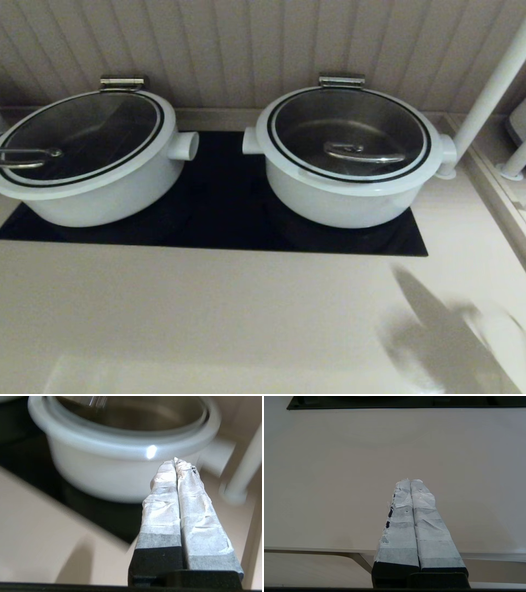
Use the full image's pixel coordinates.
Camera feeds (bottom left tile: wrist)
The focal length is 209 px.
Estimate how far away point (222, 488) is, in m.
0.42
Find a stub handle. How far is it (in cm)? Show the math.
Pixel: (217, 456)
Opposite edges: (202, 449), (228, 461)
Apparent size = sqrt((228 - 202)**2 + (461 - 449)**2) = 29 px
Physical size ~ 4.7 cm
Depth = focal length * physical size / apparent size = 209 * 4.7 / 29 = 33.9 cm
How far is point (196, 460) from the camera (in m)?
0.36
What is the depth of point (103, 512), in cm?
34.2
